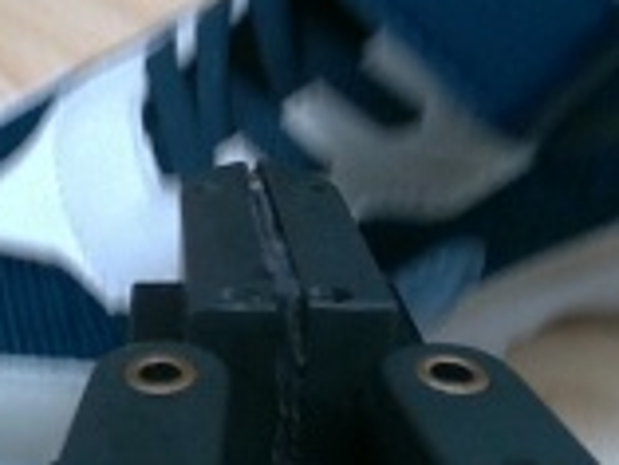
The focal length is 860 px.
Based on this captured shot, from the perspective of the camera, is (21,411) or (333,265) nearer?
(333,265)

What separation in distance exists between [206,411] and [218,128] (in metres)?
0.066

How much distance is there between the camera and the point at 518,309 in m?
0.161

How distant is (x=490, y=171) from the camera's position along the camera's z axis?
0.399ft

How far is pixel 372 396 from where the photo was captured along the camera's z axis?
73 millimetres

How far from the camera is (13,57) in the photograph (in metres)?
0.230

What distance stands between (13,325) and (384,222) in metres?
0.058

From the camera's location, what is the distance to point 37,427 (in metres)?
0.124

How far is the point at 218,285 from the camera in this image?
78 millimetres

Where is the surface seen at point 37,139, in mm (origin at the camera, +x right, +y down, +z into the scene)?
(-47, -16, 142)

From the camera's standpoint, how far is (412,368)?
73mm

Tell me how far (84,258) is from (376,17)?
0.183ft

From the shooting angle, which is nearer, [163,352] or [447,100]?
[163,352]

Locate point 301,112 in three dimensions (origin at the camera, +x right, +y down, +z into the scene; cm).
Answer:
(-0.1, -1.5, 10.8)

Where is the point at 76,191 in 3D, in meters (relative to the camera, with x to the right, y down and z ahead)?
(-0.037, -0.007, 0.133)

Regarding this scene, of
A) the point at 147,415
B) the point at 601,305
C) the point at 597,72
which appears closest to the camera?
the point at 147,415

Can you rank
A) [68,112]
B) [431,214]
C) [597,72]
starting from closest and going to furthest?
[597,72] → [431,214] → [68,112]

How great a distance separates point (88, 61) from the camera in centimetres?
22.7

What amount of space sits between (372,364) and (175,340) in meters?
0.019

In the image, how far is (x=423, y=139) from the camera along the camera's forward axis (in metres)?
0.118

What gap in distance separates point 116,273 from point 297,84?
0.119 ft

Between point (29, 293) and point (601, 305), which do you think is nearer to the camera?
point (29, 293)
